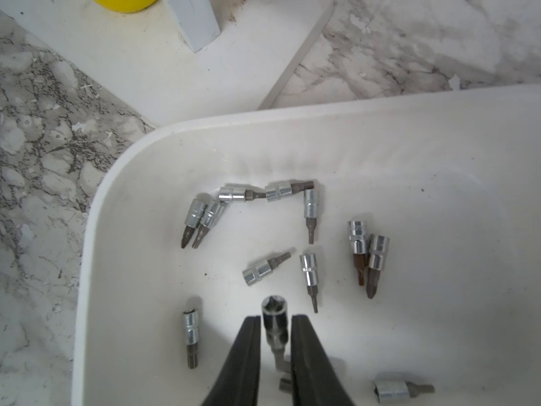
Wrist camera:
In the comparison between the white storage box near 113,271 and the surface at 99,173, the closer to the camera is the white storage box near 113,271.
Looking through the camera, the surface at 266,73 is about 16.1 cm away.
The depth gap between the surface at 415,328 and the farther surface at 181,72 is 2.5 cm.
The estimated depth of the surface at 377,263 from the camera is 14.3 cm.
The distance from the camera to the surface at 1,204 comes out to 18.0 cm.
